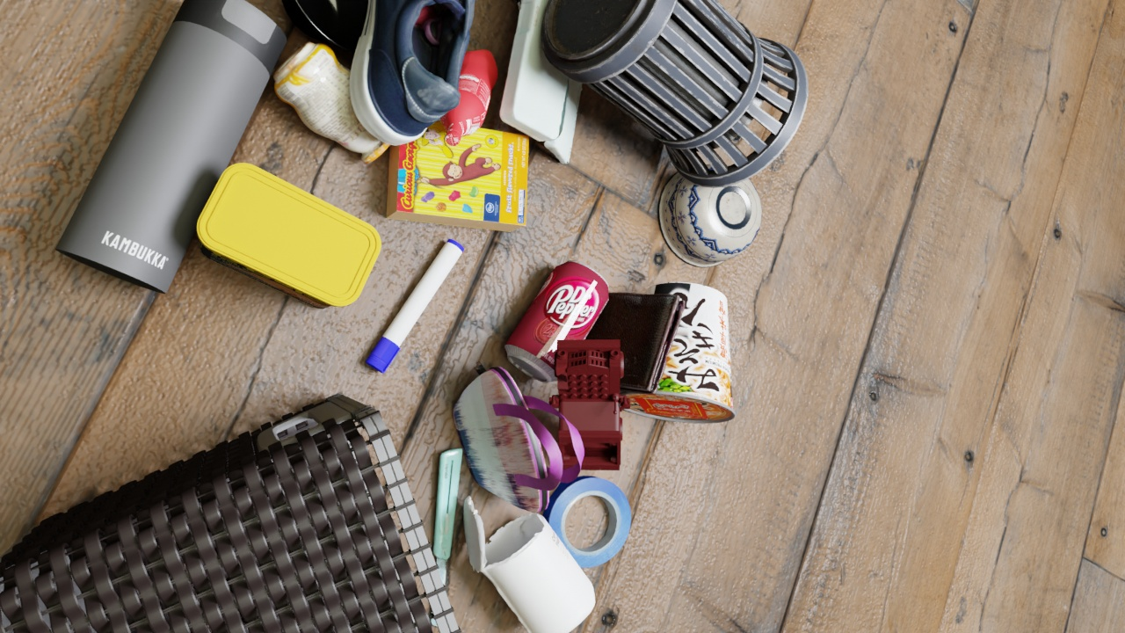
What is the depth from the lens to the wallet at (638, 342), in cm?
79.6
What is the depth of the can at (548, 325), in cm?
79.6
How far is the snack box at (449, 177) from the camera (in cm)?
77.1
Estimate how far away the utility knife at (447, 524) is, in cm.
76.5
